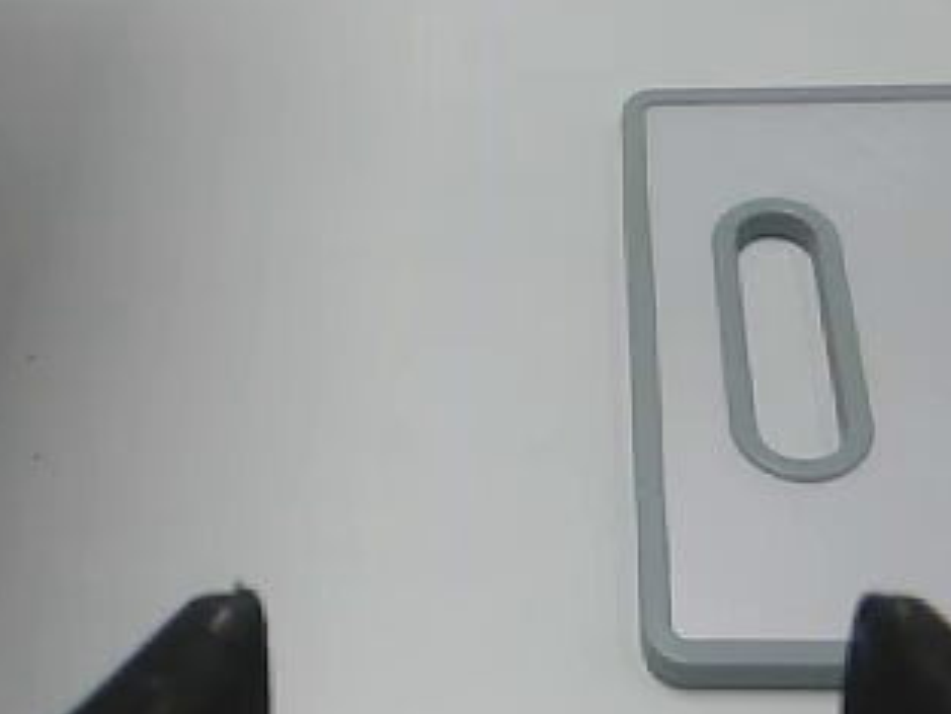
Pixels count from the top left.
Which horizontal direction does the grey handle take toward the cutting board @ (x=937, y=369) in this image, right or left?
=> right
Does the grey handle have a width larger than 80mm? True or false?
=> false
To head to the cutting board @ (x=937, y=369), should the grey handle move down or up in the image?
=> down
